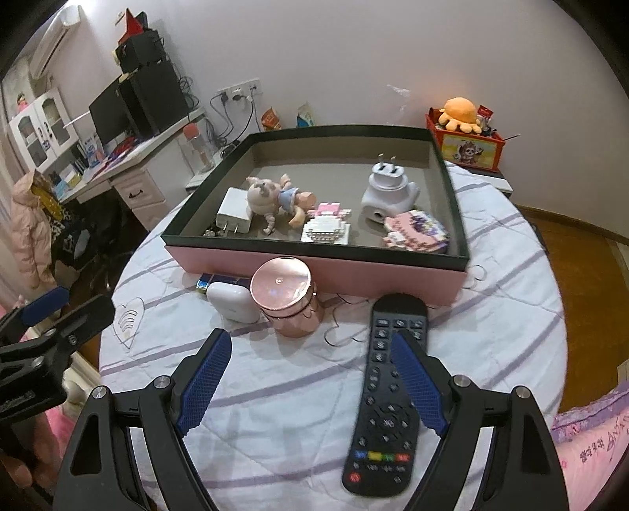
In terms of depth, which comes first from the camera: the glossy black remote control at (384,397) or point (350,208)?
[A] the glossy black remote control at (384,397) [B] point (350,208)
[A] the glossy black remote control at (384,397)
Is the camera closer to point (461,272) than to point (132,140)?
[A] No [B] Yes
[B] Yes
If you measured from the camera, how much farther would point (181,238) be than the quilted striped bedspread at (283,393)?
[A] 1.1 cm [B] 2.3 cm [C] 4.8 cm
[C] 4.8 cm
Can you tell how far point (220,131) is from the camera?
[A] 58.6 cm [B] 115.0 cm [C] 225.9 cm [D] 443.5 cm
[B] 115.0 cm
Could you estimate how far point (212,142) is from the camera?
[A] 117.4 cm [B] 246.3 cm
[A] 117.4 cm
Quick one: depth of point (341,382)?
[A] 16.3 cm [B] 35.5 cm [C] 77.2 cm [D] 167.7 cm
[A] 16.3 cm
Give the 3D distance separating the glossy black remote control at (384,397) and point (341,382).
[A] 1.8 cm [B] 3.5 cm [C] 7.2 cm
[B] 3.5 cm
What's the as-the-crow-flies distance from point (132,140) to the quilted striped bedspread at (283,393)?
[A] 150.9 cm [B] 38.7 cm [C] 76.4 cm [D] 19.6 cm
[A] 150.9 cm
